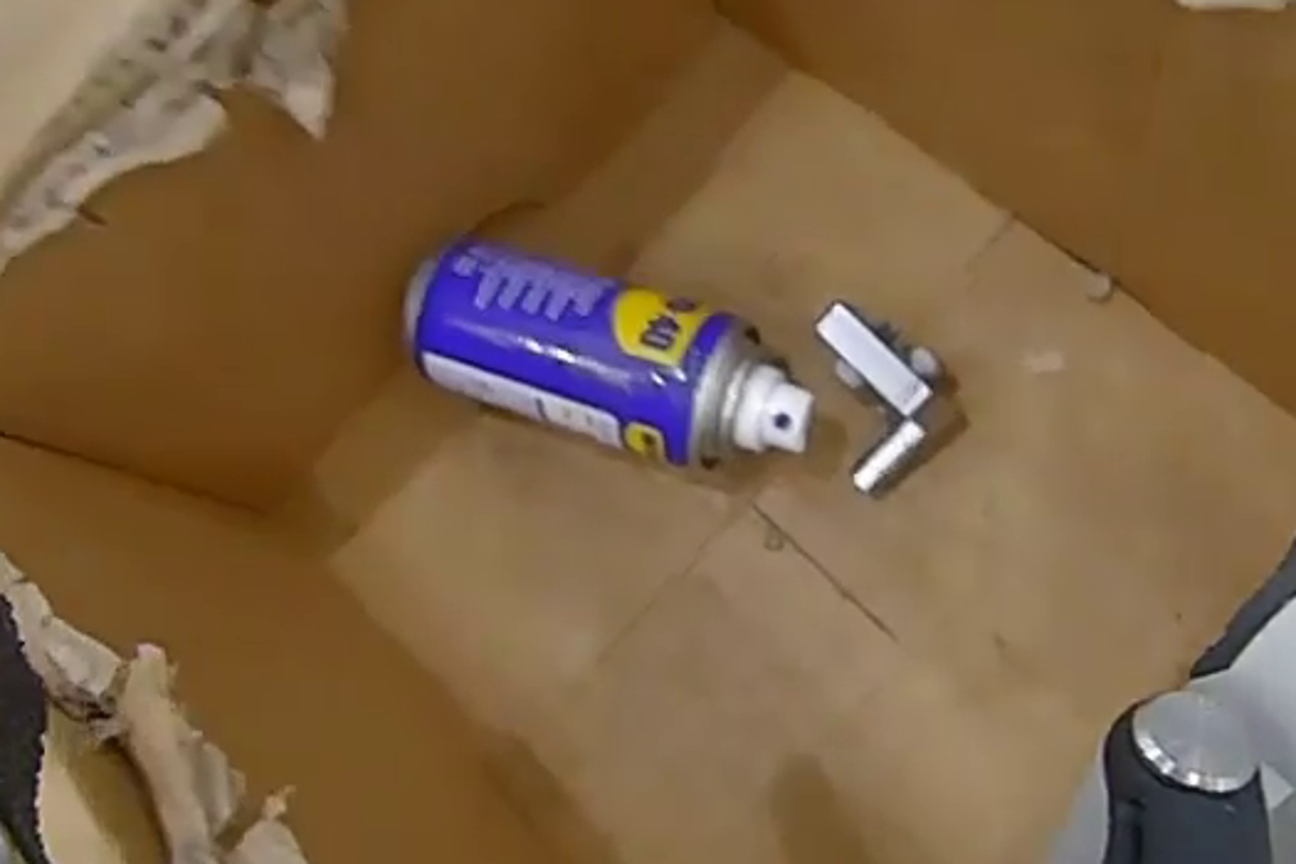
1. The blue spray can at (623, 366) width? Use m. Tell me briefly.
Edge to edge, the blue spray can at (623, 366) spans 0.041 m.
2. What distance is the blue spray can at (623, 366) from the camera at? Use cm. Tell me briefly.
The camera sees the blue spray can at (623, 366) at a depth of 30.8 cm.
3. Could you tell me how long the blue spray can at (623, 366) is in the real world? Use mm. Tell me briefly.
A ruler laid along the blue spray can at (623, 366) would read about 116 mm.
